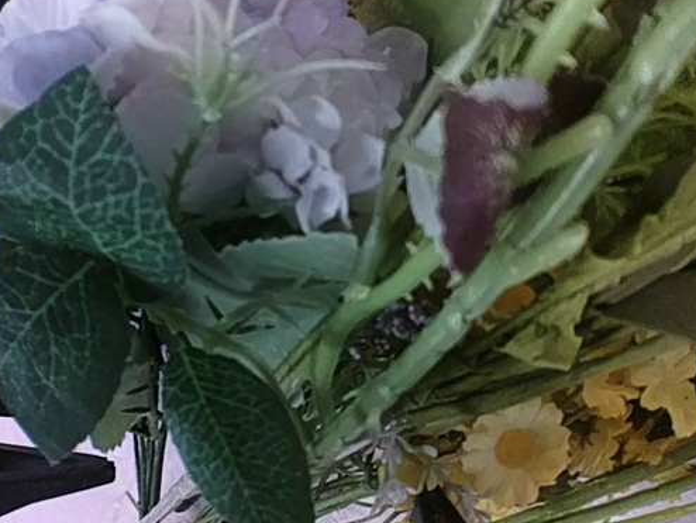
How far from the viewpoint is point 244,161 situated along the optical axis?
0.209 ft

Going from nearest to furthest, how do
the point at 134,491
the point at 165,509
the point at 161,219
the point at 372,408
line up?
the point at 161,219
the point at 372,408
the point at 165,509
the point at 134,491

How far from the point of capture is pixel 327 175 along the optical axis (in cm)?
6.0

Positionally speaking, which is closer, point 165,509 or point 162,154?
point 162,154

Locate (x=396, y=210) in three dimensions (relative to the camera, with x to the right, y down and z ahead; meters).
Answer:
(0.006, -0.007, 0.062)

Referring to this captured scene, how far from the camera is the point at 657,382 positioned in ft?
0.229

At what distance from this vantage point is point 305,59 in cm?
6.4

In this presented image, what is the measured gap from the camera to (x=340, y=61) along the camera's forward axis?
0.066 meters

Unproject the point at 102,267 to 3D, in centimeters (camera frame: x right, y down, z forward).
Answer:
(-3.4, 0.1, 6.1)

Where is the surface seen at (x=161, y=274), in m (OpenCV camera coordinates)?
(-0.024, 0.002, 0.060)

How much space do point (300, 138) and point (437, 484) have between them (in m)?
0.067

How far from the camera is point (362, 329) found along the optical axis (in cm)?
7.3

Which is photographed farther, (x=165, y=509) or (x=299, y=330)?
(x=165, y=509)

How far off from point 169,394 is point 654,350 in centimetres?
7.7

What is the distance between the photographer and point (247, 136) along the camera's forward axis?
0.062 m

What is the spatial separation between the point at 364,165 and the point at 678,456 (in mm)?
89

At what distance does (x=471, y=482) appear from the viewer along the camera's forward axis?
8.1 cm

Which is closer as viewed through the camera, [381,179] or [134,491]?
[381,179]

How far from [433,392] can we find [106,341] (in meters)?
0.053

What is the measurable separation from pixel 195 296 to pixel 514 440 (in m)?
0.062

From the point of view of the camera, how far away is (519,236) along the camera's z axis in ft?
0.169

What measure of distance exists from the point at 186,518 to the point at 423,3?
197 mm

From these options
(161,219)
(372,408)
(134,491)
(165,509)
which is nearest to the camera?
(161,219)
